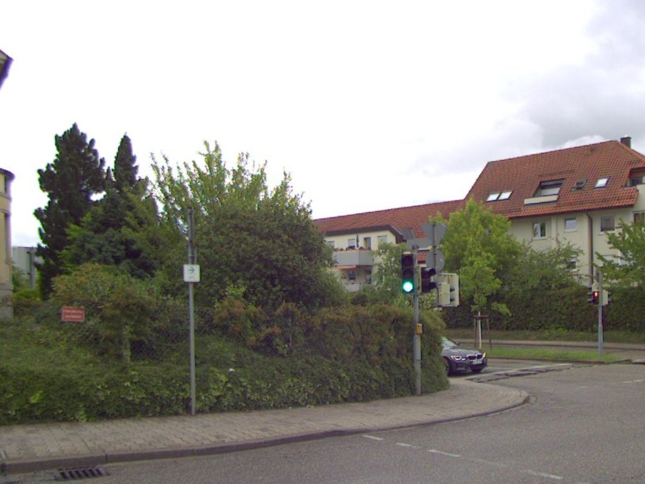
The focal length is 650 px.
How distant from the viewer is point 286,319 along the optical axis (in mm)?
11354

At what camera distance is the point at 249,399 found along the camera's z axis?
34.3ft

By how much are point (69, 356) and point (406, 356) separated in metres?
6.66

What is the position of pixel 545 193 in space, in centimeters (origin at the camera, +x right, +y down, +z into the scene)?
(1663, -349, 4845)

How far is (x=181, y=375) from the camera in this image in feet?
32.2

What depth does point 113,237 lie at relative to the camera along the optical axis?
18.7 metres

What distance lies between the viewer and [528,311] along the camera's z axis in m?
41.8

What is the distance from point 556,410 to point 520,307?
1284 inches

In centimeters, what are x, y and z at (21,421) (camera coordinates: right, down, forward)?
(-394, 226, 839)

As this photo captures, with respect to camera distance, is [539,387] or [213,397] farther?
[539,387]

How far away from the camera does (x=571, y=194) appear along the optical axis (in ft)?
155

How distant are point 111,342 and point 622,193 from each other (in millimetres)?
42131

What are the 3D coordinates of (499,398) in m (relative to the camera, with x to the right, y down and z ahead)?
(3.52, 2.97, 12.48)

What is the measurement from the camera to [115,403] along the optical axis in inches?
361

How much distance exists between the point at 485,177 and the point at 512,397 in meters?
44.6

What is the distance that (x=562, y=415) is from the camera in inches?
406

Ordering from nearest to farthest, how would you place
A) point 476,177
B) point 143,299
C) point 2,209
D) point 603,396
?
point 143,299, point 603,396, point 2,209, point 476,177

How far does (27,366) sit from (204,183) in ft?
25.0

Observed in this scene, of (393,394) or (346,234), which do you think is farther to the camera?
(346,234)

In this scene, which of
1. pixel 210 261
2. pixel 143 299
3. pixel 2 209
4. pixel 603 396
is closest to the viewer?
pixel 143 299

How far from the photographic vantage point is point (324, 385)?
37.8 ft

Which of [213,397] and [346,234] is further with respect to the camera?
[346,234]

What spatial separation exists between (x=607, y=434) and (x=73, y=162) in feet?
62.8
